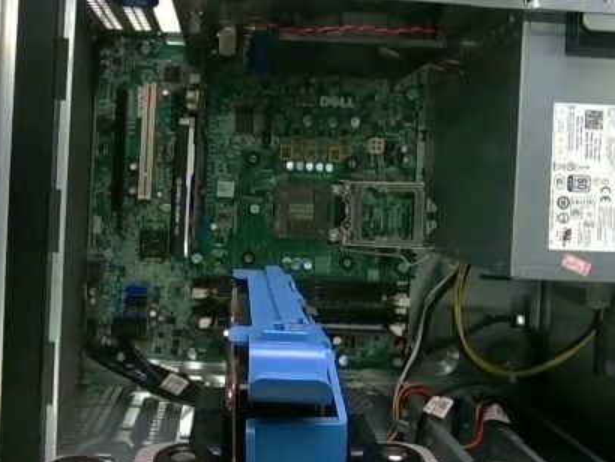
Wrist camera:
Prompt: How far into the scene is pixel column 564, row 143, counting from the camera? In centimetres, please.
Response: Approximately 32.8 cm

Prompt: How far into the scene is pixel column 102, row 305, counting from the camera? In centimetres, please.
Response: Approximately 43.6 cm

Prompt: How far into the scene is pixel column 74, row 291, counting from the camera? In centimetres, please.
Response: Approximately 35.0 cm

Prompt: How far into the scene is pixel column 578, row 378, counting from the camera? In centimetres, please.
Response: Approximately 42.4 cm

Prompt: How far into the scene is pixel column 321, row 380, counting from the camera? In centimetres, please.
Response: Approximately 13.3 cm

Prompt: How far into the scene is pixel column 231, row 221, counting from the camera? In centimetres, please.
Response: Approximately 44.7 cm

